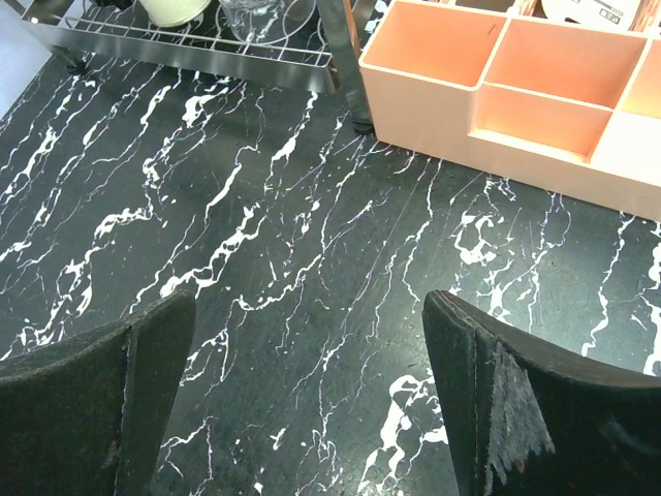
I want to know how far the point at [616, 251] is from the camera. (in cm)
Approximately 28.0 cm.
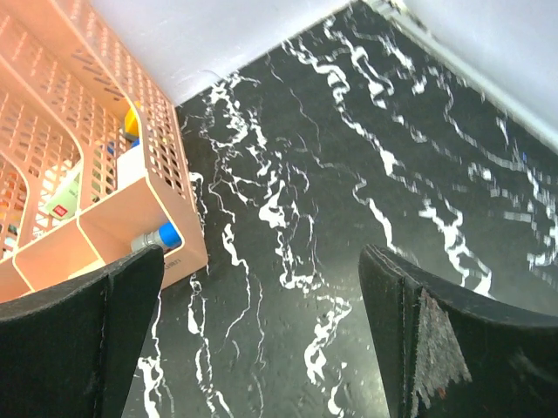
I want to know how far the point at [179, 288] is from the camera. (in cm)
Approximately 35.0 cm.
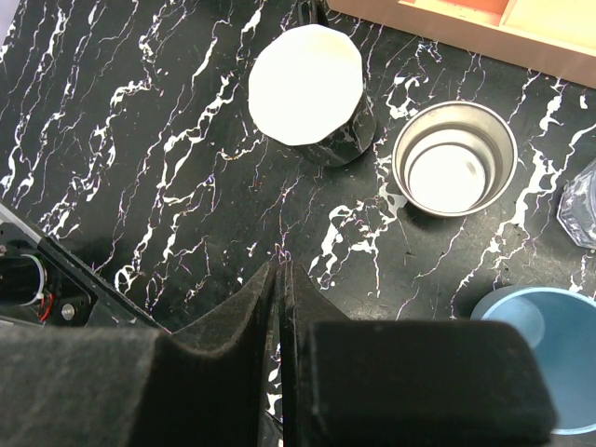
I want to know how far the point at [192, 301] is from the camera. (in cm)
Approximately 39.8 cm.
